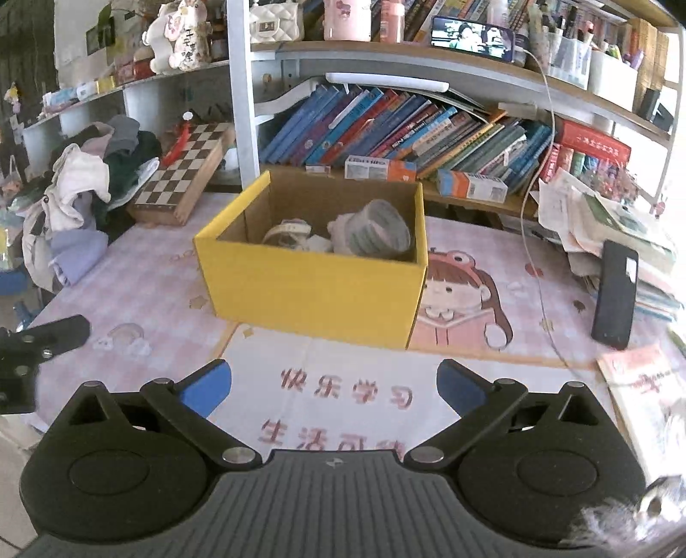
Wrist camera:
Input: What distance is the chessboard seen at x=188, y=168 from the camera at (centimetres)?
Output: Roughly 58 cm.
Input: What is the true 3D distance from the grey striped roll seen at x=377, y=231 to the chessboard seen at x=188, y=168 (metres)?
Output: approx 0.44 m
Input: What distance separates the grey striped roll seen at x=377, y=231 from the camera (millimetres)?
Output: The depth is 384 mm.
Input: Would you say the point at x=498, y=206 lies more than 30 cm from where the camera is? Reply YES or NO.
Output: YES
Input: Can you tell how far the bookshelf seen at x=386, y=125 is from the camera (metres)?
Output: Estimated at 0.60 m.
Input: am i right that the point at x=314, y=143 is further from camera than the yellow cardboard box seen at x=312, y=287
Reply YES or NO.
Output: YES
